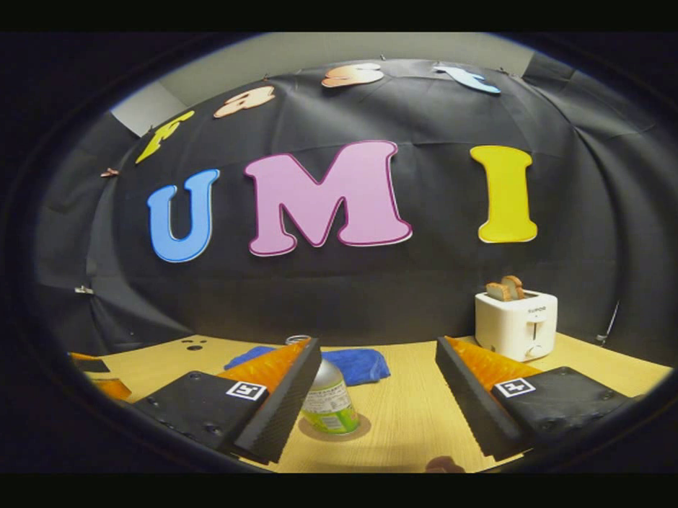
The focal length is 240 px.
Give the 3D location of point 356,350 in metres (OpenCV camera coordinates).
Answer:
(0.037, 0.275, 0.526)

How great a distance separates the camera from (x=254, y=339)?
58.9 cm

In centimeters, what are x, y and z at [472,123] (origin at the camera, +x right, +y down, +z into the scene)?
(33.4, -40.6, 43.7)

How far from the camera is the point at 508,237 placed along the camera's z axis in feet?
1.445

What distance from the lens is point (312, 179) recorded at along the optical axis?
507 millimetres

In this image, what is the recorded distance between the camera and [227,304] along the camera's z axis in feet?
1.891

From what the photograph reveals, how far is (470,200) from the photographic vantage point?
45.7 cm

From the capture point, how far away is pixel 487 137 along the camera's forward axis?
0.432 meters

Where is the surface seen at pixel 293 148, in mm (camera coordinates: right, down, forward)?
(-125, -296, 510)

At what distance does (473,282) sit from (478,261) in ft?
0.194

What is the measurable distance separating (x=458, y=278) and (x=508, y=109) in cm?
62.7

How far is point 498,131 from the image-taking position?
42.5cm

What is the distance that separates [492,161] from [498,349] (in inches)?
19.51

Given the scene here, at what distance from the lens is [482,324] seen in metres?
0.417

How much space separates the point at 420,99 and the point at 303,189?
0.423 meters

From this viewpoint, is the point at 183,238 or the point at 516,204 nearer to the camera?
the point at 516,204

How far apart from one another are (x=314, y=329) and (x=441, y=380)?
13.31 inches

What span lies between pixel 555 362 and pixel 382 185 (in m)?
0.583

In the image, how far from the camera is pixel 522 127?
0.407m

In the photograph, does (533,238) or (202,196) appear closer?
(533,238)
